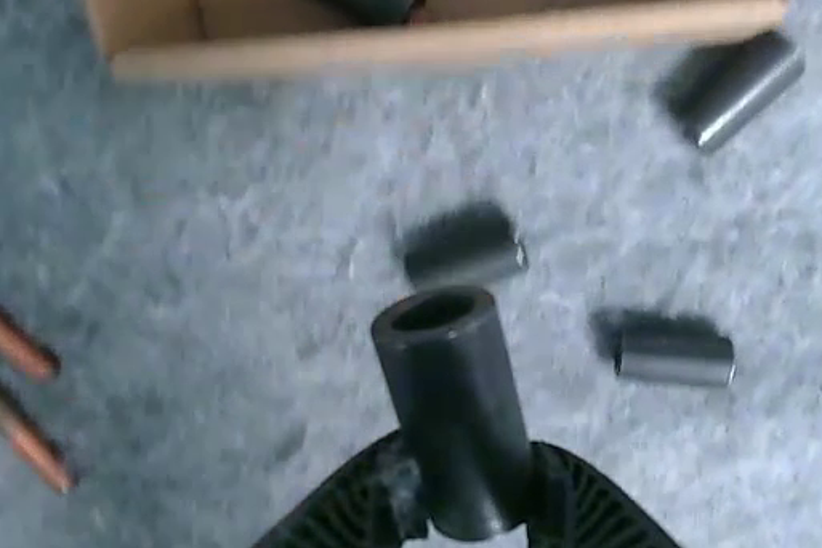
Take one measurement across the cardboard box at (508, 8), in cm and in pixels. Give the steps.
Actual size ≈ 15.2 cm
Opposite edges: (87, 8), (785, 8)
Size in the image = 785 − 87 = 698 px
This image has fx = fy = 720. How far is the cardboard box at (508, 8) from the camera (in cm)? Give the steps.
Depth = focal length × actual size ÷ size in the image = 720 × 15.2 ÷ 698 = 15.7 cm
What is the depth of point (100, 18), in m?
0.159
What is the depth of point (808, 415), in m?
0.235
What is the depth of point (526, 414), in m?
0.238
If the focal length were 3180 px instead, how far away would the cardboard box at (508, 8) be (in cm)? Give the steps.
Depth = focal length × actual size ÷ size in the image = 3180 × 15.2 ÷ 698 = 69.2 cm
